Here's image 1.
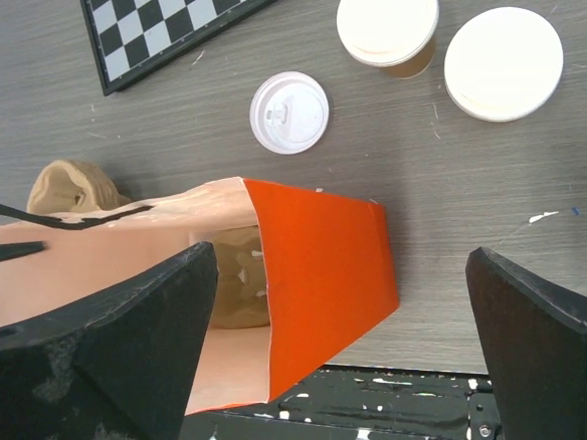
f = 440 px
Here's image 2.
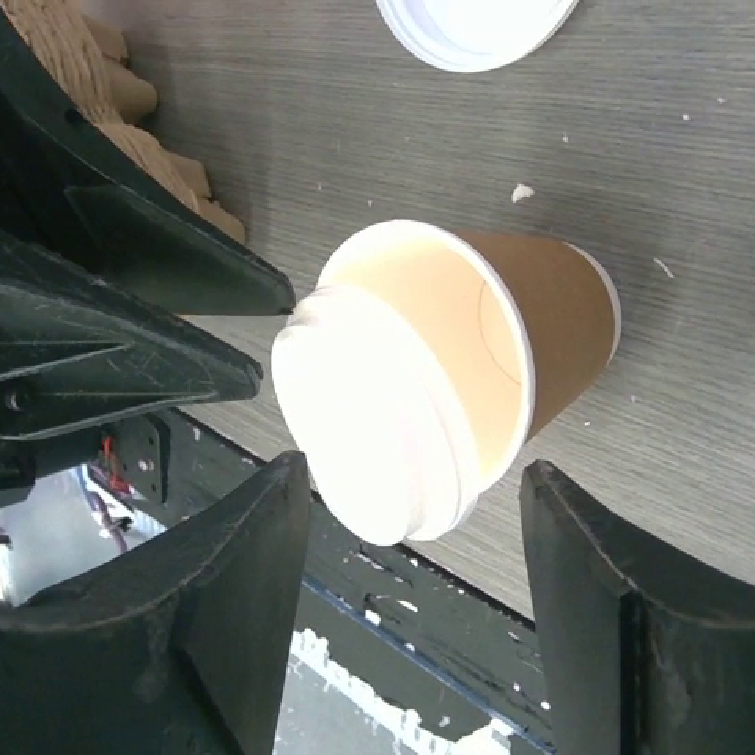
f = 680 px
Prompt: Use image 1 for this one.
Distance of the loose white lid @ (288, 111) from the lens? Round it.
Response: The loose white lid @ (288, 111) sits about 50 cm away.

